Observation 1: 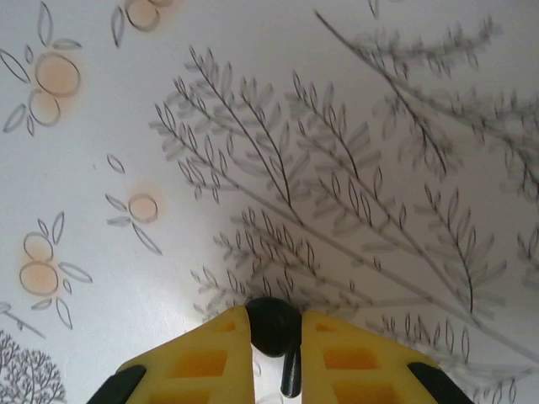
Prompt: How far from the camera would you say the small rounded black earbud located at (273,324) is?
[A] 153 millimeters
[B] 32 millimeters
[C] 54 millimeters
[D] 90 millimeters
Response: D

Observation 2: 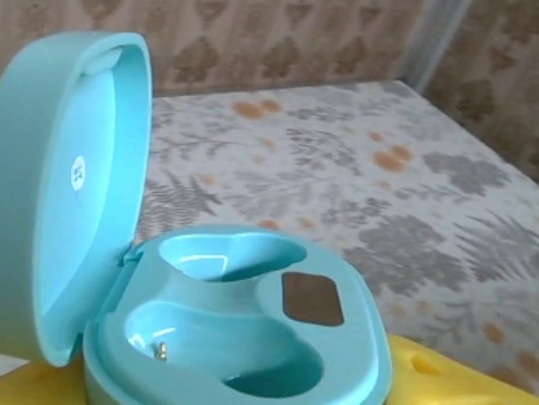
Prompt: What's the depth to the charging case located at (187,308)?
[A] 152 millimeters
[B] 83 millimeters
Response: B

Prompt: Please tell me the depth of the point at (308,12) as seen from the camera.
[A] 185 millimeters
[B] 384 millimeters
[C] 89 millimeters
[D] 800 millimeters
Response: D

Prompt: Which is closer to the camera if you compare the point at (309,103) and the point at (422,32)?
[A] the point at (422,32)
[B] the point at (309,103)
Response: B

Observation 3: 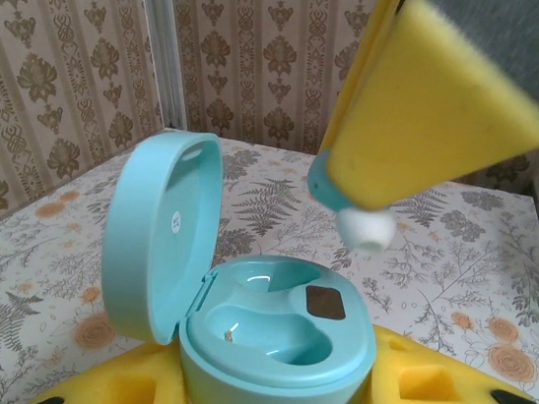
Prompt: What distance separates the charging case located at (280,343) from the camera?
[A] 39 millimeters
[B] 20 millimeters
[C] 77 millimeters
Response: C

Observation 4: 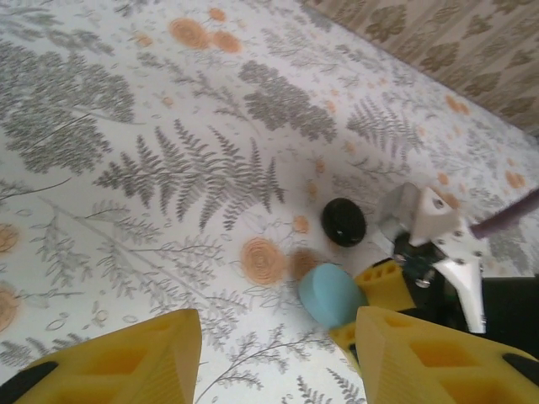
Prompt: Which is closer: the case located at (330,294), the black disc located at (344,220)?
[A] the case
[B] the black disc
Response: A

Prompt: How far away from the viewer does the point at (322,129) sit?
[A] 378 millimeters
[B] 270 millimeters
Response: A

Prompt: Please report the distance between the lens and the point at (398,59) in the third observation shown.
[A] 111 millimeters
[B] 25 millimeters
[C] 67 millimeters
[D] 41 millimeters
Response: C

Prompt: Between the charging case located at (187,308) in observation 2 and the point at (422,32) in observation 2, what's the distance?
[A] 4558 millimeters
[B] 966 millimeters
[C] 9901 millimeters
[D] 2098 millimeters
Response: B

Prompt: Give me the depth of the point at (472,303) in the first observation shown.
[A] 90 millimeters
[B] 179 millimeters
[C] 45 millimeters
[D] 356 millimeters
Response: A

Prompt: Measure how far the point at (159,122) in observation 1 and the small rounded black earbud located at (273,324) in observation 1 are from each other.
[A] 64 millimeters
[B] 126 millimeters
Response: A

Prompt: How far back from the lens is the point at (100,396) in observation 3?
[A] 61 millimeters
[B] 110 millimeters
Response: A

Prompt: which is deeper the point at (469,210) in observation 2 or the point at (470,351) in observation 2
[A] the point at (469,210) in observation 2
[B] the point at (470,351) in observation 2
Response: A

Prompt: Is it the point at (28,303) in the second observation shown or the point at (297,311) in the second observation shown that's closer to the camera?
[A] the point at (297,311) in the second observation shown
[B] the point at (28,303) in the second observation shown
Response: B

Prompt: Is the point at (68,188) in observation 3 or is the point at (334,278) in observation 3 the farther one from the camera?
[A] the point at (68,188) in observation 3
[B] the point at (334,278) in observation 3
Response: A

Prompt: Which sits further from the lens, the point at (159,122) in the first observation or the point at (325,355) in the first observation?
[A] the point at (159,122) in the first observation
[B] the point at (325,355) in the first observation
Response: A

